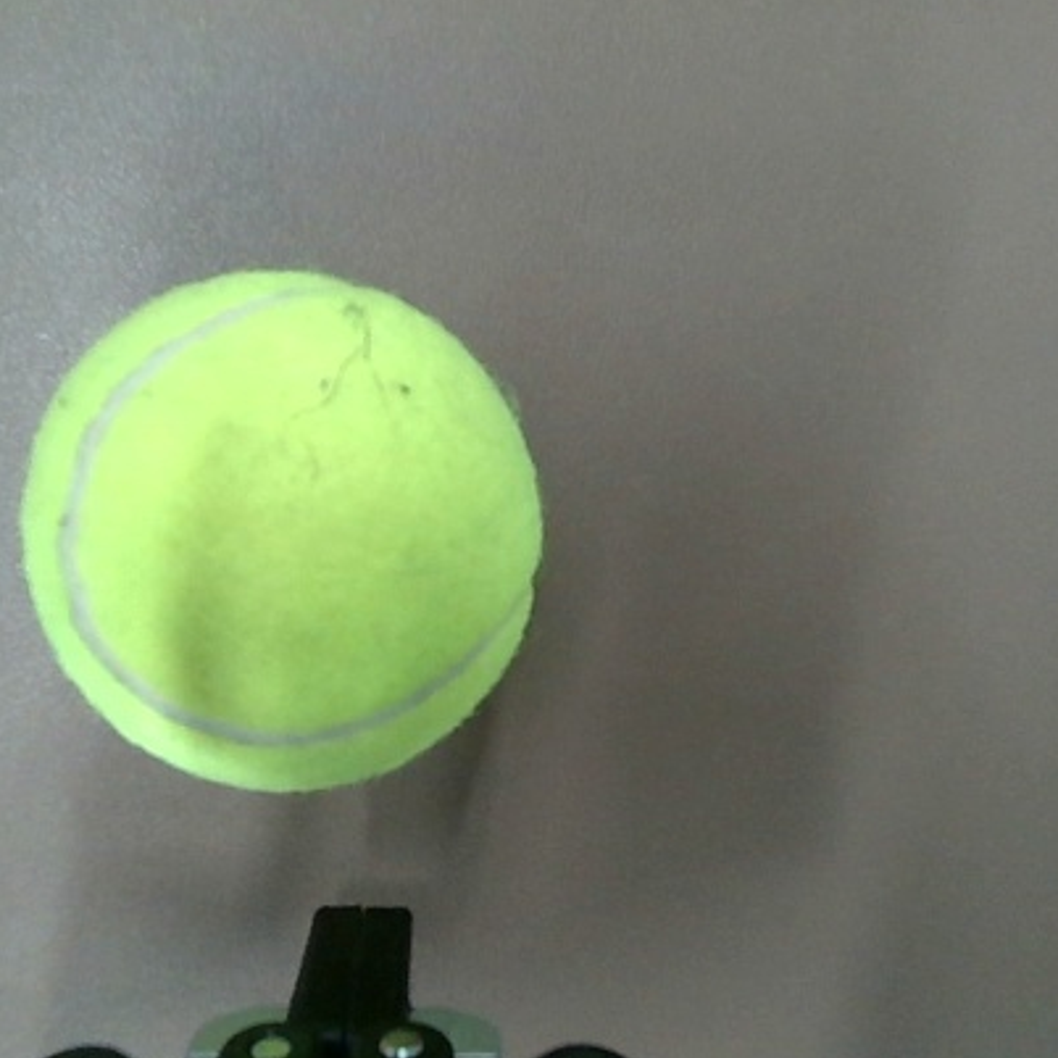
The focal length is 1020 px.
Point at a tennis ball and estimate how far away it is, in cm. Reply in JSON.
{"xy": [277, 530], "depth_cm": 10.4}
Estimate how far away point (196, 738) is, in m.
0.11
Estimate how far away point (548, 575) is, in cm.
16.7
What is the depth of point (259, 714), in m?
0.11
